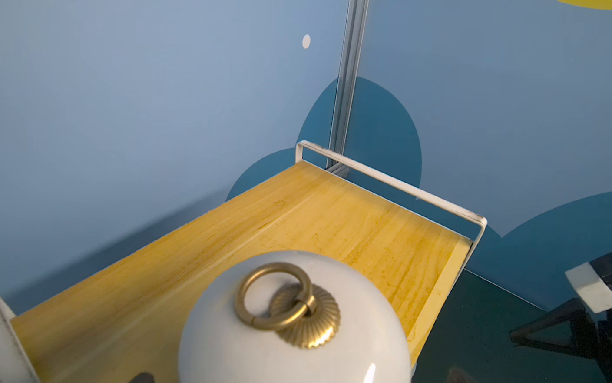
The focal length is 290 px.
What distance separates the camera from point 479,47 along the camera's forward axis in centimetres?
59.7

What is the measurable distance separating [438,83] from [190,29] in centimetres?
51.7

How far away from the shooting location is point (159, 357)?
158mm

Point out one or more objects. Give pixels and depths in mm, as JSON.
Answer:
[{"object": "white tea canister", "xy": [295, 360], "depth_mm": 77}]

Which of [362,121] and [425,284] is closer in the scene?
[425,284]

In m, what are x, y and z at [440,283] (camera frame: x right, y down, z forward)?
(0.102, 0.066, 0.220)

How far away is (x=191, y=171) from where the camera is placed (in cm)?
51.4

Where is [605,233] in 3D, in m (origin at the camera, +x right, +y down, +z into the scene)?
(0.588, 0.078, 0.579)

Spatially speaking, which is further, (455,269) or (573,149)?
(573,149)

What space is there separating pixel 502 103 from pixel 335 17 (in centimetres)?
38.8

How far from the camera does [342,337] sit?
8.3cm

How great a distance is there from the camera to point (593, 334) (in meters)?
0.32

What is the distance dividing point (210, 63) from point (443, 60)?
0.48 m

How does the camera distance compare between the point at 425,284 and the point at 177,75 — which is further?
the point at 177,75

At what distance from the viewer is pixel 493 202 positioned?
0.68 metres

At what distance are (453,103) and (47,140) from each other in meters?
0.71

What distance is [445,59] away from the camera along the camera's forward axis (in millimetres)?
638

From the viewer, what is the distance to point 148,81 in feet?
1.31
